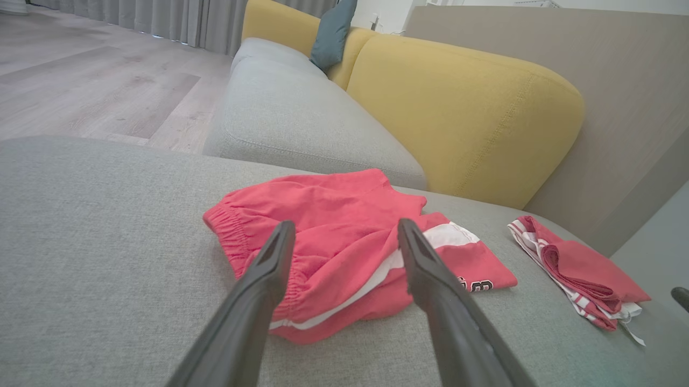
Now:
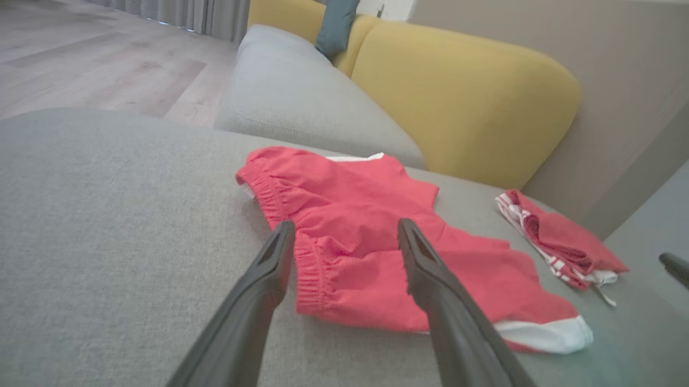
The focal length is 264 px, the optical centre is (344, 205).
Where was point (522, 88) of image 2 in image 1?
[527, 104]
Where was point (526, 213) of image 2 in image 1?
[543, 242]
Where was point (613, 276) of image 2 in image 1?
[638, 309]
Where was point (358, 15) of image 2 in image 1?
[353, 28]
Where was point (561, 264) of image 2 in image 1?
[585, 302]
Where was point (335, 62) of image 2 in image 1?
[330, 75]
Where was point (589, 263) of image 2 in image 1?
[616, 300]
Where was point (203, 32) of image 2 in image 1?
[197, 45]
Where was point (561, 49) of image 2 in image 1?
[561, 62]
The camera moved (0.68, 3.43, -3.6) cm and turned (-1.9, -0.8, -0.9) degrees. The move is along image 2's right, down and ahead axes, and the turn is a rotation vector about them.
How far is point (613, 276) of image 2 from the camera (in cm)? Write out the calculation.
In image 1: (638, 309)
Lens distortion: too large to triangulate
Estimated depth ~ 37.7 cm
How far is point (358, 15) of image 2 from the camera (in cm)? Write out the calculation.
In image 1: (353, 28)
Lens distortion: small
With the camera's turn undone = (353, 28) rotated by (1.9, 0.8, 0.9) degrees = (360, 15)
Shift in x = 360 - 358 = 2 px, too small to triangulate
Estimated depth ~ 169.2 cm
